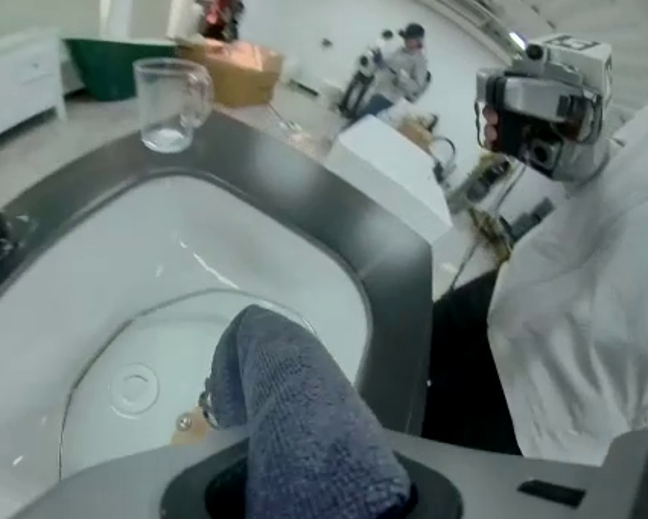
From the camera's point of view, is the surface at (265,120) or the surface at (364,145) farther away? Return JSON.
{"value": "surface at (265,120)"}
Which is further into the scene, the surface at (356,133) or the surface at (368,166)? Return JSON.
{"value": "surface at (356,133)"}
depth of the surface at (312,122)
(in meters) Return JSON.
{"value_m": 2.99}
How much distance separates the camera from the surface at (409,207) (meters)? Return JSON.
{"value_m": 1.26}
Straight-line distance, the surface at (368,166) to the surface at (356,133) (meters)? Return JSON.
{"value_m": 0.38}
